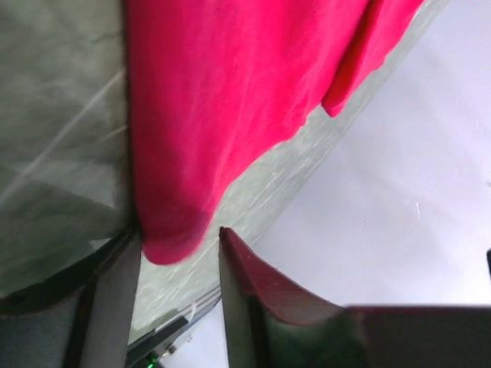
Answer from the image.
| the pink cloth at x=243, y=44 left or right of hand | right |
